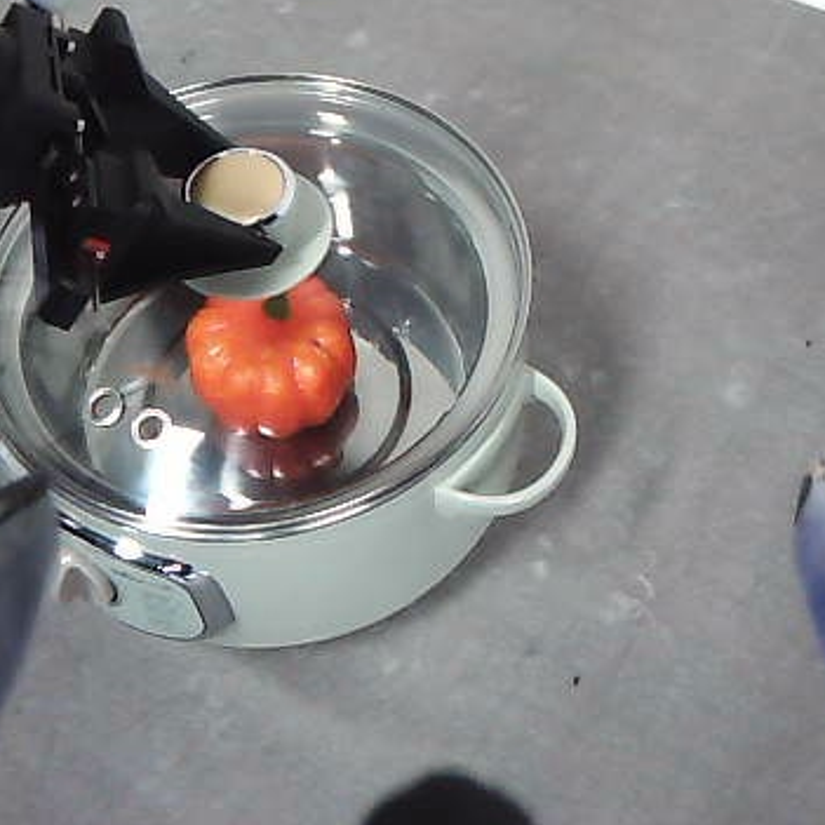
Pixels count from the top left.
The pumpkin at pixel (273, 356) lies roughly 352 mm from the fingertips.
Along the gripper's pointing direction, the lid at pixel (367, 243) lies ahead of the fingertips by 415 mm.
Relative to my fingers, the lid at pixel (367, 243) is on my left.
